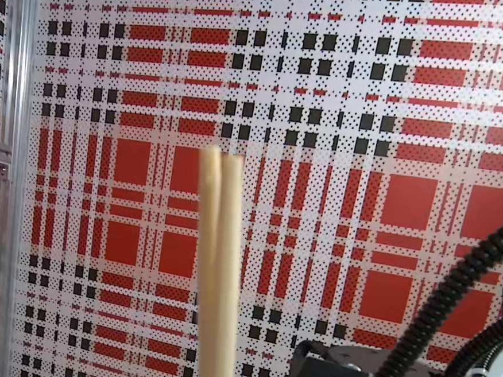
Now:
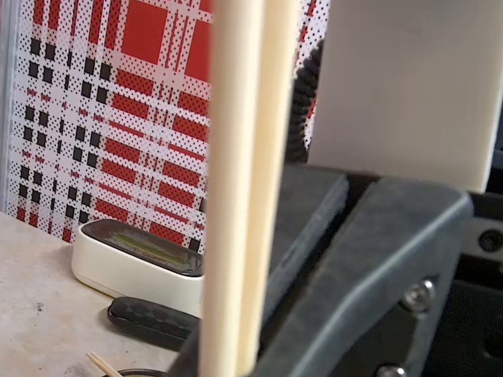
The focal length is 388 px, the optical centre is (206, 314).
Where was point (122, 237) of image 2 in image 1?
out of view
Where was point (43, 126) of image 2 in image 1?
[41, 320]
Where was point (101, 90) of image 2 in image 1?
[90, 288]
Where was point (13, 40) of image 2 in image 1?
[15, 257]
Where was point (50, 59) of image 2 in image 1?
[46, 269]
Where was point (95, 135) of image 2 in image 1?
[86, 323]
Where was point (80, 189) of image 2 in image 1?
[76, 369]
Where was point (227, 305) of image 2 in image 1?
moved
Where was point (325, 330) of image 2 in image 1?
moved
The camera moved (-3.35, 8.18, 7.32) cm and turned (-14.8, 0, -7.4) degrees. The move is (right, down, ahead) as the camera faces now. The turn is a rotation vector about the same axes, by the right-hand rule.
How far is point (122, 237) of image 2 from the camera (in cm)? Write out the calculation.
Same point in image 1: out of view, so can't triangulate
Depth ≈ 56.0 cm
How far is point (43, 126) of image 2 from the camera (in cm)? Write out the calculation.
Same point in image 1: (41, 320)
Lens distortion: small, but non-square pixels can throw off triangulation
Depth ≈ 69.8 cm
